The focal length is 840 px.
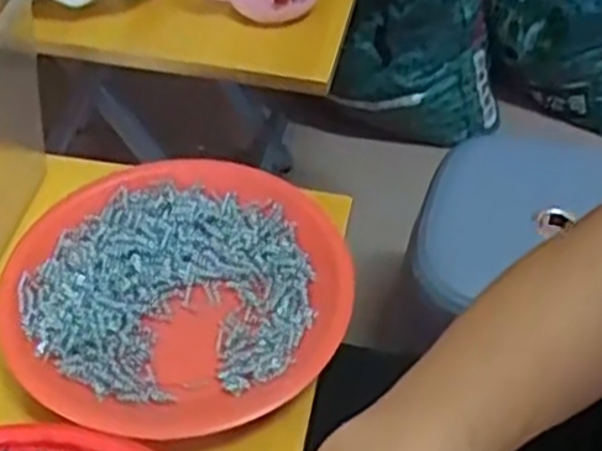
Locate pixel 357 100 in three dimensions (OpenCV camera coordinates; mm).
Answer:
(87, -192, 1286)

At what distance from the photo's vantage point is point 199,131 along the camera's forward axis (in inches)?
56.24

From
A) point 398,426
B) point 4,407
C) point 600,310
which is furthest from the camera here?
point 4,407

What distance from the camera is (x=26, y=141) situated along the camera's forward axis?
573mm

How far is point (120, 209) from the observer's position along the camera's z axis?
1.713 ft

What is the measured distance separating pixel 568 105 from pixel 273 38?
2.643 ft

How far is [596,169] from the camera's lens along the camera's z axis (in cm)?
94.4

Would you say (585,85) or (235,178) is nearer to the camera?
(235,178)

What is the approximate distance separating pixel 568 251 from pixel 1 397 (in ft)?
0.99

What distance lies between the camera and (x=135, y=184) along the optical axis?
53.8 centimetres

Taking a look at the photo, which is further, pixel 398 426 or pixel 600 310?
pixel 600 310

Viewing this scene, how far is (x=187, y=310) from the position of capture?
1.623 ft

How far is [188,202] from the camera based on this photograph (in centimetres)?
53.3

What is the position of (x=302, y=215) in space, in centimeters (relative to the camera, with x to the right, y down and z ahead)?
(0.1, -0.6, 52.3)

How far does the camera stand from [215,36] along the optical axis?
72.0 cm

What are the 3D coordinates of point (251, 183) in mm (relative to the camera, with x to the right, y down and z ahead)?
(-32, -27, 537)

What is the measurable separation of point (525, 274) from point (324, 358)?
0.407ft

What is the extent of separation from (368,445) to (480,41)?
1115mm

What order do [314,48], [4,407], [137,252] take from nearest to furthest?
[4,407] < [137,252] < [314,48]

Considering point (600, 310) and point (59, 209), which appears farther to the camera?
point (59, 209)

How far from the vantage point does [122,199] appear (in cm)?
52.7

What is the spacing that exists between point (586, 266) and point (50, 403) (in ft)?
0.88

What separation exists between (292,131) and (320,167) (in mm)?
104
